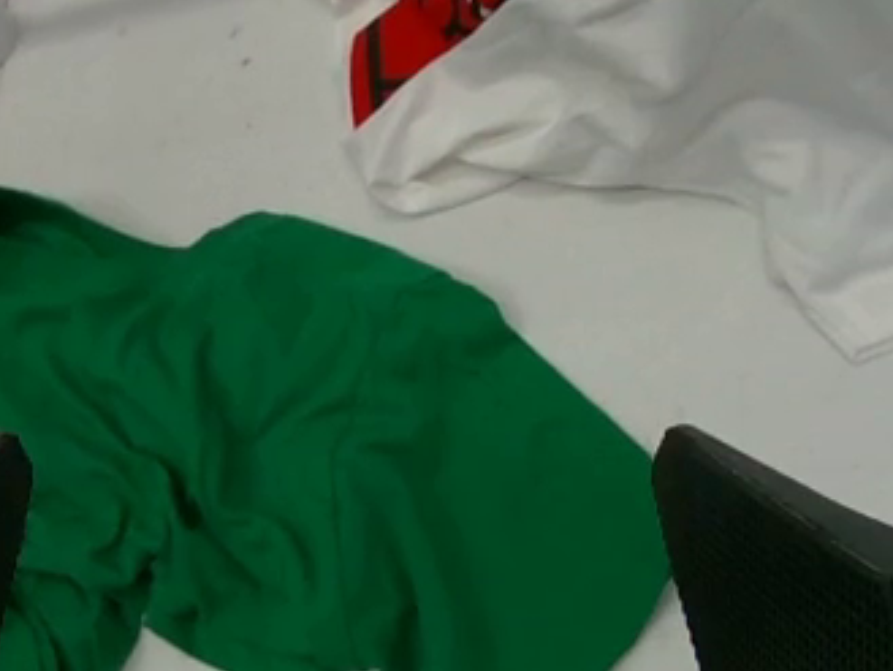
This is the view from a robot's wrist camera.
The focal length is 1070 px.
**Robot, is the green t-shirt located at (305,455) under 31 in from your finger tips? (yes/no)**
yes

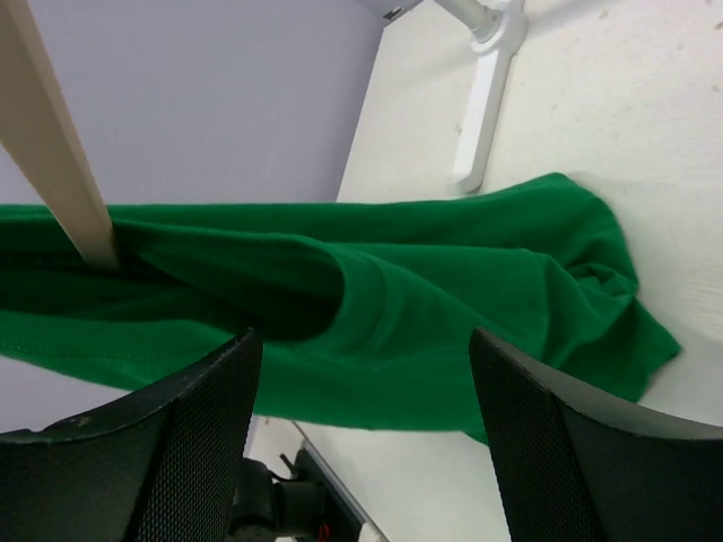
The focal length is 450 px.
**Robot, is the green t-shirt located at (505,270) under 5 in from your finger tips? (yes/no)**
yes

